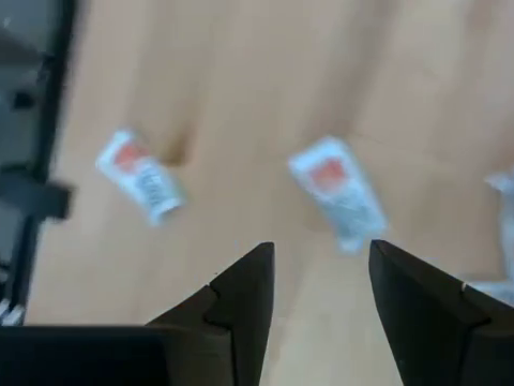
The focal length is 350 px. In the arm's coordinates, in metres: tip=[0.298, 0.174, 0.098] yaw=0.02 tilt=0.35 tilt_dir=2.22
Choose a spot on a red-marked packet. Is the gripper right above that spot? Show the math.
Red-marked packet: at (338, 193)
Spot straight below the gripper: (339, 213)
Offset right in the picture ≈ -0.001 m
Offset up in the picture ≈ 0.011 m
Picture right, in the arm's axes = (cos(yaw), sin(yaw)) = (cos(0.02), sin(0.02)) = (1.000, 0.020)
Picture up, in the arm's axes = (-sin(yaw), cos(yaw)) = (-0.020, 1.000)
Move = offset right × picture right + offset up × picture up = -0.001 × (1.000, 0.020) + 0.011 × (-0.020, 1.000) = (-0.001, 0.011) m
Goal = tip + move = (0.298, 0.174) + (-0.001, 0.011) = (0.297, 0.185) m
Distance to move = √((-0.001)² + 0.011²) = 0.011 m
Lined up (within 0.02 m)? 0.011 < 0.02, so yes
